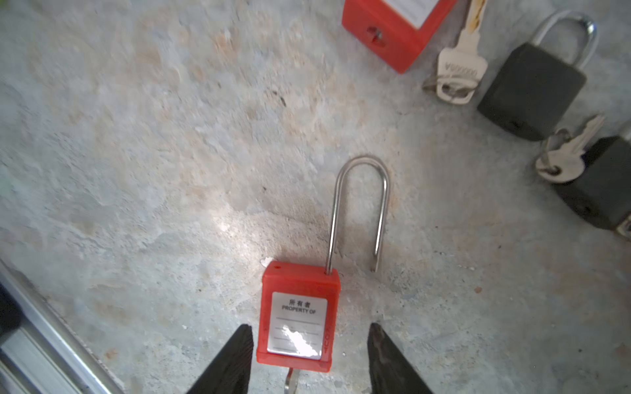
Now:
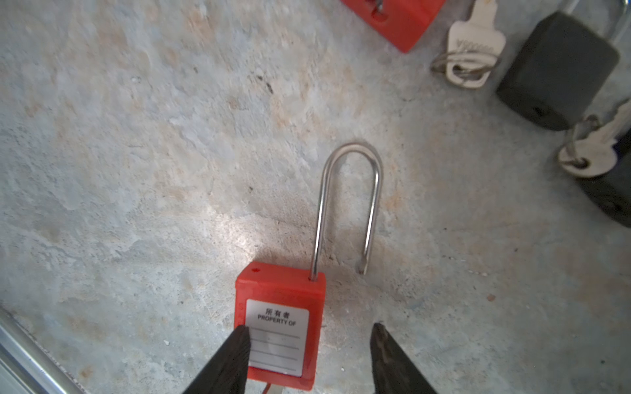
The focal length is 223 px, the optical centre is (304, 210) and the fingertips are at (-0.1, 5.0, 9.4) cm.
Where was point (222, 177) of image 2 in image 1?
[239, 178]
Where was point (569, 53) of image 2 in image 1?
[538, 77]
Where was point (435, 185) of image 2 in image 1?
[428, 187]
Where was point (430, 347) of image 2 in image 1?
[423, 334]
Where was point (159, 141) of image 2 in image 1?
[185, 145]
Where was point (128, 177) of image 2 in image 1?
[157, 177]
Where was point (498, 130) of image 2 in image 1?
[482, 141]
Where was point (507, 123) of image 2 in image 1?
[490, 135]
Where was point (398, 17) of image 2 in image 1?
[395, 44]
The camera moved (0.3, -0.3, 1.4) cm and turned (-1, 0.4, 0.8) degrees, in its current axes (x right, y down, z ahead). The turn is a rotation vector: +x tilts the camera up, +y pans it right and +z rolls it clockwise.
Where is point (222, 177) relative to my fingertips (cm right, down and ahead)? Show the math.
Same point in image 1: (239, 178)
Lens distortion: small
Corrected for the turn = (239, 178) rotated by (1, -0.4, -0.8) degrees = (237, 175)
Shift in x = 237 - 222 = 15 px
Pixels from centre = 237 - 304 = -67 px
Depth = (focal length × move right - pixels from centre × move ahead) / shift = (223 × 0.3 - (-67) × 1.4) / 15 = (66.9 - (-93.8)) / 15 = 160.7 / 15 = 10.7 cm
Right of the camera = (x - centre x) × depth / focal length = (222 - 304) × 10.7 / 223 = -3.9 cm
Down from the camera = (y - centre y) × depth / focal length = (177 - 210) × 10.7 / 223 = -1.6 cm
Offset = (right, down, depth) - fingertips = (-3.9, -1.6, 10.7) - (-0.1, 5.0, 9.4) = (-3.8, -6.6, 1.3) cm
Is that point where the fingertips would close? no
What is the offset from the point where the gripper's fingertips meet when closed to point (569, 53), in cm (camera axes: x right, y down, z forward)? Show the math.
Same point in image 1: (538, 77)
Lens distortion: small
Corrected for the turn = (538, 77) rotated by (1, -0.4, -0.8) degrees = (535, 69)
Shift in x = 535 - 569 = -34 px
Pixels from centre = 535 - 304 = 231 px
Depth = (focal length × move right - pixels from centre × move ahead) / shift = (223 × 0.3 - 231 × 1.4) / (-34) = (66.9 - 323.4) / (-34) = -256.5 / (-34) = 7.5 cm
Right of the camera ≈ 8.9 cm
Down from the camera ≈ -5.0 cm
Offset = (right, down, depth) - fingertips = (8.9, -5.0, 7.5) - (-0.1, 5.0, 9.4) = (9.0, -10.0, -1.9) cm
Is that point where the fingertips would close? no
